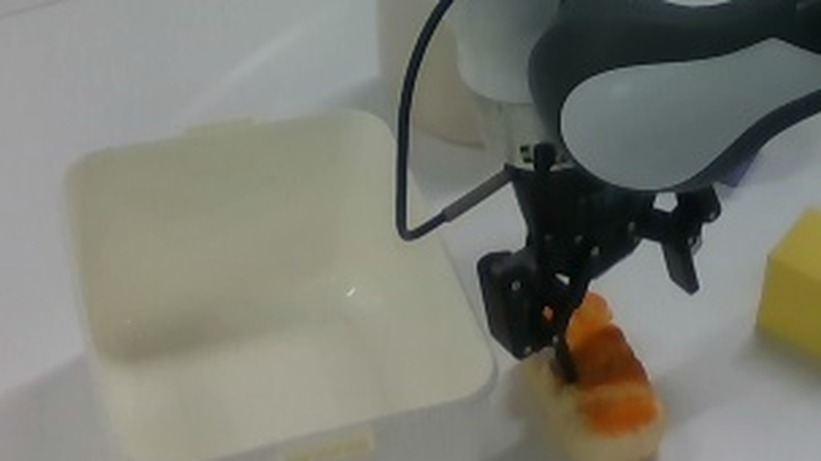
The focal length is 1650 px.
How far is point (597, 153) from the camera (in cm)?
69.1
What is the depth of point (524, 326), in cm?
89.6
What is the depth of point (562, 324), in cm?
91.4
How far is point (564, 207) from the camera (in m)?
0.858
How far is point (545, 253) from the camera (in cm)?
88.8
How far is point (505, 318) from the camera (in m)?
0.892
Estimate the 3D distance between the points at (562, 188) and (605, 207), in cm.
2.8
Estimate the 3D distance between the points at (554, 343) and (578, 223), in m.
0.089
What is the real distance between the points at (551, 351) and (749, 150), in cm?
28.3
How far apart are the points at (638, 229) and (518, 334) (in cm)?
8.6
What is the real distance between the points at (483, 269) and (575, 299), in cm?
5.5
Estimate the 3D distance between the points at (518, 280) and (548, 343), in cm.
5.5
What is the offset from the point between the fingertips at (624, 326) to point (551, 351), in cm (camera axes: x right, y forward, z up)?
-4.1, -4.3, -0.5
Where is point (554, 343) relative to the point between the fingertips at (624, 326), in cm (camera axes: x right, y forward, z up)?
-4.0, -5.4, 0.2
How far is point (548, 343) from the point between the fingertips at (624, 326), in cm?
6.9
